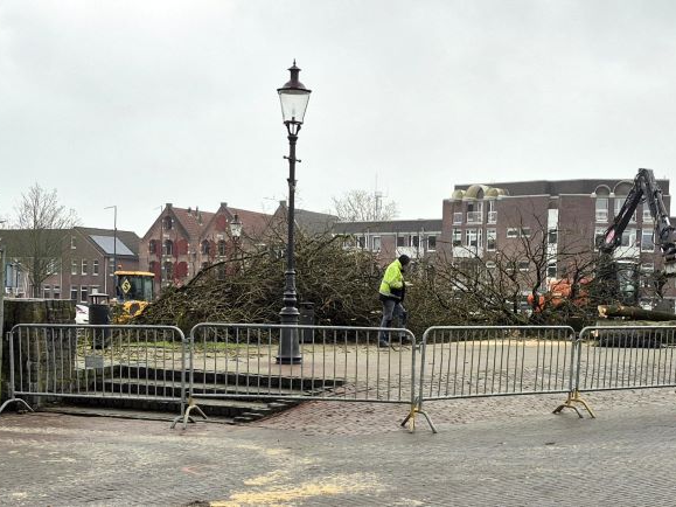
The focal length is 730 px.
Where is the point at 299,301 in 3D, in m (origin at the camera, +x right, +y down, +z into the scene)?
(-0.89, 1.12, 16.82)

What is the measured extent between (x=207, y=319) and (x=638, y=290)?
13.2 meters

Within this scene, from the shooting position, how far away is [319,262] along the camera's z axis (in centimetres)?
1817

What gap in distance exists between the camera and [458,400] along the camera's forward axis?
9.83 metres

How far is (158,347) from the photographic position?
12172 mm

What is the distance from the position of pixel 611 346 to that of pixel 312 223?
13.6 metres

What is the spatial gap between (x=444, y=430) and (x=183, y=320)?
34.0ft

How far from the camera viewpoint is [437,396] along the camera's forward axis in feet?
28.6

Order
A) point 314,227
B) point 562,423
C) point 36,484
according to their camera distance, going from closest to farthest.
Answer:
1. point 36,484
2. point 562,423
3. point 314,227

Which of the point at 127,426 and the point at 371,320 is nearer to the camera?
the point at 127,426

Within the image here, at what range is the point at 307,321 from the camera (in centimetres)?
1504

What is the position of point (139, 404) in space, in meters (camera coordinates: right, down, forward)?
(-2.58, 1.96, 9.42)

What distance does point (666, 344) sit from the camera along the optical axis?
10165mm

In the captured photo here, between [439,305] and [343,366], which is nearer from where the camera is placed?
[343,366]

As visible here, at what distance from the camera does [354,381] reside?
9.99m

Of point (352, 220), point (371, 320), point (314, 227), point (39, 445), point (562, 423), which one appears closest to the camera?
point (39, 445)

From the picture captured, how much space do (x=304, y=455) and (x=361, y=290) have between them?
11.4 meters

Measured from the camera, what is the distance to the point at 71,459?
6.58m

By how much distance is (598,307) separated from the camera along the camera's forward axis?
20.7 m

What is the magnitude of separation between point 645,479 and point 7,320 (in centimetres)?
732

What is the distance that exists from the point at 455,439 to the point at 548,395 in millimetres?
3210

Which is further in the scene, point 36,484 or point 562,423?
point 562,423

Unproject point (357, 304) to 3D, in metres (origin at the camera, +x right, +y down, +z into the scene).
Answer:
(0.48, 1.25, 17.96)
